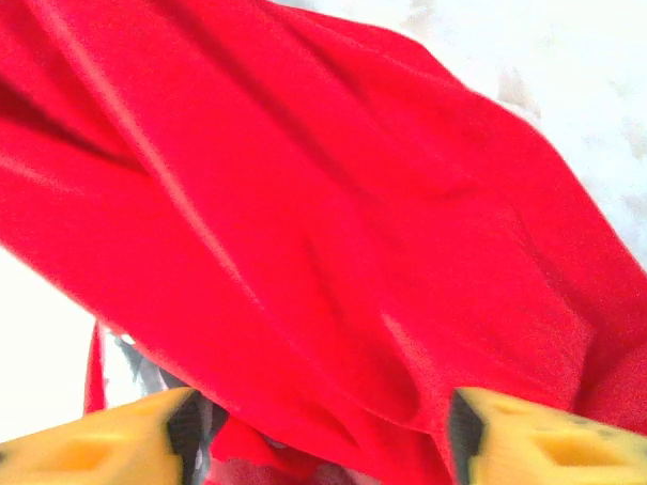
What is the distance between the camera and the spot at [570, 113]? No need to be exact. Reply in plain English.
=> The estimated depth of the spot at [570, 113] from the camera is 288 millimetres.
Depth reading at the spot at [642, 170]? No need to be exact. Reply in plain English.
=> Relative to the camera, the spot at [642, 170] sits at a depth of 278 millimetres.
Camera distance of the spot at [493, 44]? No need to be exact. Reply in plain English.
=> The spot at [493, 44] sits 301 millimetres from the camera.
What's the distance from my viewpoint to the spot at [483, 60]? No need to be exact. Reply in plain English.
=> Relative to the camera, the spot at [483, 60] sits at a depth of 298 millimetres.
